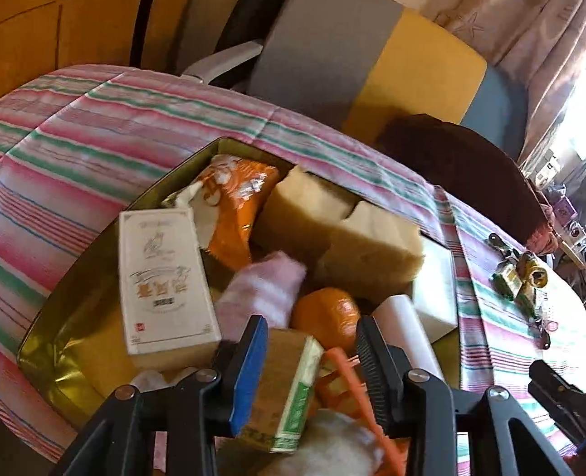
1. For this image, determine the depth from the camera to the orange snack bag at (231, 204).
~0.201 metres
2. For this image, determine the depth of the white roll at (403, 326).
~0.175 metres
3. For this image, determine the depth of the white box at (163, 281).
~0.142 metres
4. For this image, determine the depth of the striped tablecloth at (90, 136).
~0.273 metres
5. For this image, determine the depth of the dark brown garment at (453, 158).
~0.716 metres
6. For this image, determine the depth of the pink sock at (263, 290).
~0.174 metres
